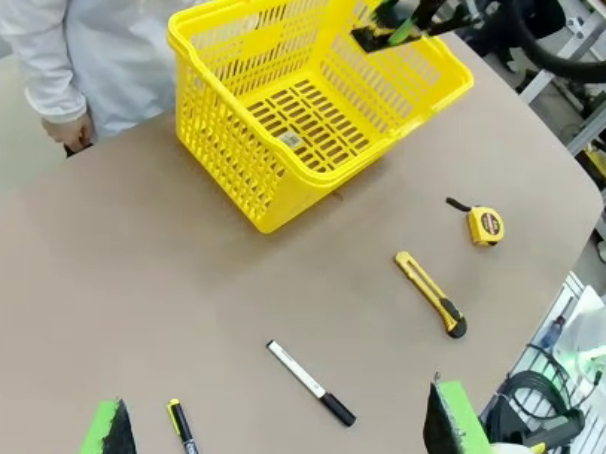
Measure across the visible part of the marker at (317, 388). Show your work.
True size ≈ 13.7 cm
Opposite edges: (270, 341), (352, 423)
Apparent size = √((352 - 270)² + (423 - 341)²) = 116 px
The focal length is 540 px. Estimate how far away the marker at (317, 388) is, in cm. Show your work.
Distance = focal length × true size / apparent size = 540 × 13.7 / 116 = 63.8 cm
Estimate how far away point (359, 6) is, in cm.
72.8
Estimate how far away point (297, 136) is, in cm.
76.7
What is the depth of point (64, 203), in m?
0.633
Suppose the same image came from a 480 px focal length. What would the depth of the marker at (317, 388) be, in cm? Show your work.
Distance = focal length × true size / apparent size = 480 × 13.7 / 116 = 56.7 cm
